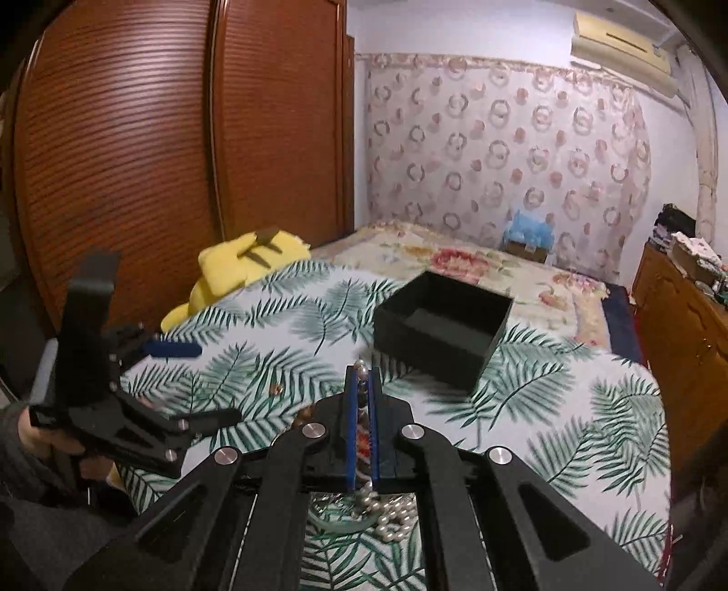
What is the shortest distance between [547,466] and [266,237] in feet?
2.70

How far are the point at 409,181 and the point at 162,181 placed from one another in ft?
6.15

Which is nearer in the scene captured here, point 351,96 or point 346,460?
point 346,460

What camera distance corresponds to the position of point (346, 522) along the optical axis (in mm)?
162

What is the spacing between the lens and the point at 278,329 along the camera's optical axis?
0.36 meters

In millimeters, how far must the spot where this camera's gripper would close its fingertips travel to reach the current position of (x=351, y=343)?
208

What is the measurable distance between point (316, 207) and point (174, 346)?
1179mm

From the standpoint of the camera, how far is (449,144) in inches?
70.12

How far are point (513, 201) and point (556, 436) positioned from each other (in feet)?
6.61

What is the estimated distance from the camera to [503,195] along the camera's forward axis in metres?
1.77

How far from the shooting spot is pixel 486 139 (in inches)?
63.87

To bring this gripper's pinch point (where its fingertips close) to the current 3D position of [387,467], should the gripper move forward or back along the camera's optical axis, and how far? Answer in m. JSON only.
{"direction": "back", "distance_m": 0.065}

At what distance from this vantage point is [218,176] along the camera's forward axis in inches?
30.64

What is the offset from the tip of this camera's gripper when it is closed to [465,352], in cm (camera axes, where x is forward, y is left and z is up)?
(11.4, -9.3, -0.5)

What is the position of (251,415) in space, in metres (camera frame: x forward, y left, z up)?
(0.246, 0.109, -0.106)

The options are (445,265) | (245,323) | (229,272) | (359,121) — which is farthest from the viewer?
(359,121)

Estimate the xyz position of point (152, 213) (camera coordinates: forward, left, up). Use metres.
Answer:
(0.648, 0.648, 0.289)

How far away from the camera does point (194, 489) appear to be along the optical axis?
0.150ft

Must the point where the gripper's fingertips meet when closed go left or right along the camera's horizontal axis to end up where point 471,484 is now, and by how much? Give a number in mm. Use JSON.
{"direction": "right", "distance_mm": 27}

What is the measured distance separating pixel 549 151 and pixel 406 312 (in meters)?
1.97

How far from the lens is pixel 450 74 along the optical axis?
1.47 metres

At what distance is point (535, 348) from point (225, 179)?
98.5 cm

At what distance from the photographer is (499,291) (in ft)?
3.35

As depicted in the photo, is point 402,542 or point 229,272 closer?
point 402,542

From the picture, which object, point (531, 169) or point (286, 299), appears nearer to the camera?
point (286, 299)

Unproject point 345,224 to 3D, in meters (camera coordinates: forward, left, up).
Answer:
(1.519, 0.097, 0.459)

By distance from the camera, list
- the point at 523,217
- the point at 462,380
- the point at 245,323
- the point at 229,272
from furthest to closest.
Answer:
1. the point at 523,217
2. the point at 229,272
3. the point at 245,323
4. the point at 462,380
